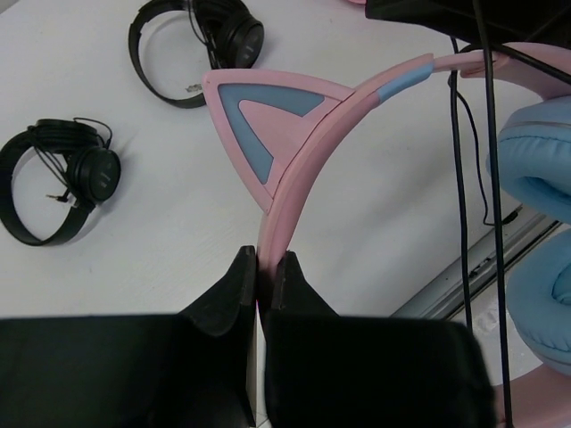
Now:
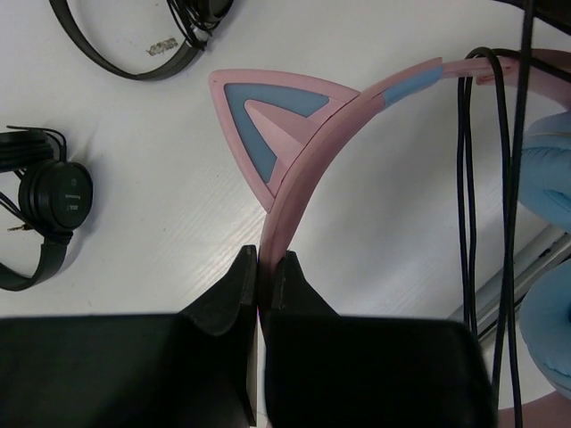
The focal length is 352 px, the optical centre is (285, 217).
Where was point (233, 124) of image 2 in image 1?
moved
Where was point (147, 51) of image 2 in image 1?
[186, 88]
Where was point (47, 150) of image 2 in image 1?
[95, 138]
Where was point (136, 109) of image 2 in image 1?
[168, 125]
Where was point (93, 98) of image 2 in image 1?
[138, 114]
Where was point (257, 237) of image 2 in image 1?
[242, 231]
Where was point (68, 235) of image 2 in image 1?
[93, 206]
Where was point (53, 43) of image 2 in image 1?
[119, 75]
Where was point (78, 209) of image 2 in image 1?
[106, 187]
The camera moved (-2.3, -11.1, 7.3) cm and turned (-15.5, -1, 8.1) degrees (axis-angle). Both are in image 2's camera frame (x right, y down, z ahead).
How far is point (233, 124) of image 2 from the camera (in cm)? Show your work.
Match in image 1: it moved, so can't triangulate
Estimated depth ~ 12.4 cm
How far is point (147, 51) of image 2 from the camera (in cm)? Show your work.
Match in image 1: (186, 88)
Lens distortion: small
Without the rotation = (186, 88) rotated by (15.5, 1, -8.1) degrees = (152, -15)
Shift in y = -15 - 51 = -66 px
Pixels from centre = -15 - 217 = -232 px
Depth = (focal length * move down - pixels from centre * move ahead) / shift = (352 * (-11.1) - (-232) * 7.3) / (-66) = (-3907.2 - (-1693.6)) / (-66) = -2213.6 / (-66) = 33.5 cm
